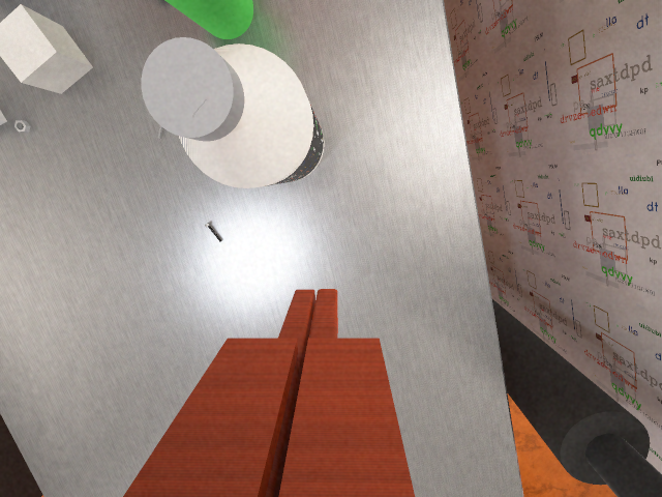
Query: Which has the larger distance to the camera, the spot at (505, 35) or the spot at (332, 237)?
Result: the spot at (505, 35)
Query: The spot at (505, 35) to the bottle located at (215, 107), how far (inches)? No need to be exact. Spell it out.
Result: twenty-three inches
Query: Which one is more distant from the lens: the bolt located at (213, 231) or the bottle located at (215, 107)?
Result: the bolt
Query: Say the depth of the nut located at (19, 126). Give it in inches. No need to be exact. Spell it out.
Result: twelve inches
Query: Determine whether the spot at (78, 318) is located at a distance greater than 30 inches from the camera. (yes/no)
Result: no
